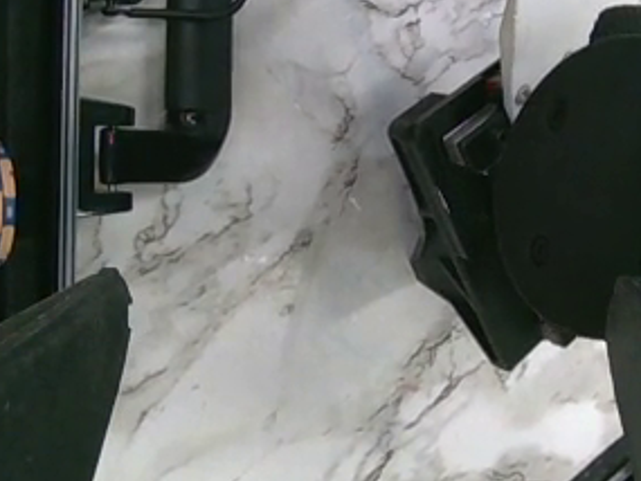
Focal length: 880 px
How much farther point (360,153) is than point (55,452) from the camera: 23.5 cm.
The range from the camera to point (628,252) is 15.4 cm.
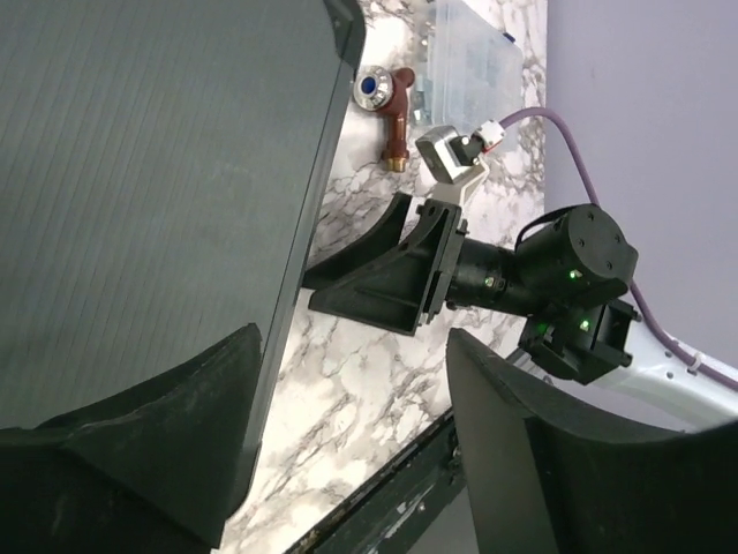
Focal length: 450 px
How much farther point (654,82) is than point (285,302) from the camera: 45.5 cm.
The range from the camera to point (147,525) is 7.6 cm.
